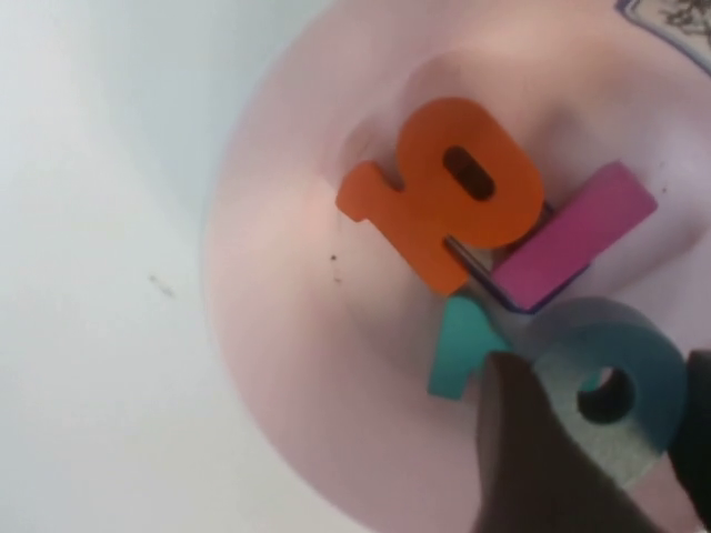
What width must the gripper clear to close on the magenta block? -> 1.3 cm
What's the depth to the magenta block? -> 14.3 cm
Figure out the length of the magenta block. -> 3.6 cm
